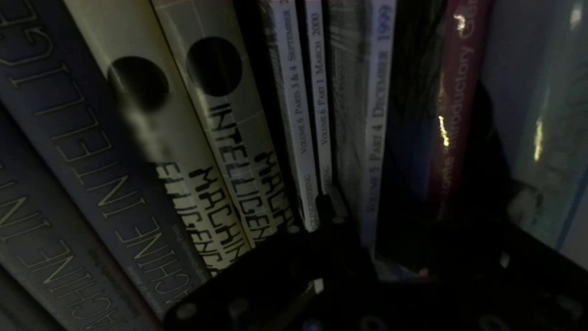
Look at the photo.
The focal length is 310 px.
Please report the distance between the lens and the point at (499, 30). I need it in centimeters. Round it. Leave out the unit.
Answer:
10
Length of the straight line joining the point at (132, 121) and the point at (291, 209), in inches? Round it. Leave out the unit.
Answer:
4
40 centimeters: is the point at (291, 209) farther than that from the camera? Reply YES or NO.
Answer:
NO
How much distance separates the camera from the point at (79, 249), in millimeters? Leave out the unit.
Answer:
151
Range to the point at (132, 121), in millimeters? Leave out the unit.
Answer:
134
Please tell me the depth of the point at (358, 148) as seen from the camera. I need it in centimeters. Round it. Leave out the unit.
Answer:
11
